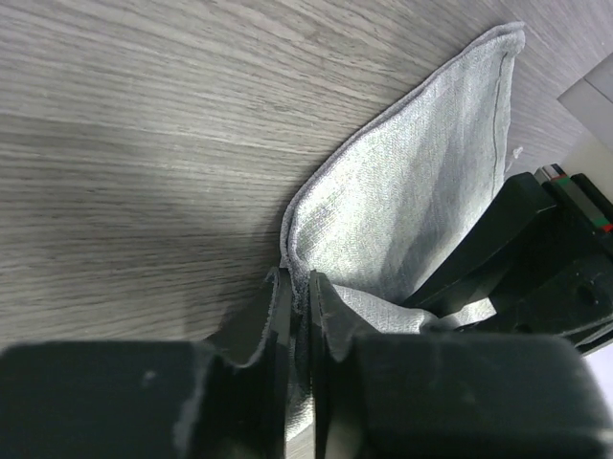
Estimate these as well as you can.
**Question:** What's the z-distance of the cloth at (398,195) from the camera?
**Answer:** 7.6 inches.

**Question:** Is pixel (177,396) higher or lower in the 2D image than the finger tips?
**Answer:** Lower.

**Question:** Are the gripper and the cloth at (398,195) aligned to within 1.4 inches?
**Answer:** No.

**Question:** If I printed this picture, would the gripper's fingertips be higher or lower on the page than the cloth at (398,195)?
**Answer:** Lower.

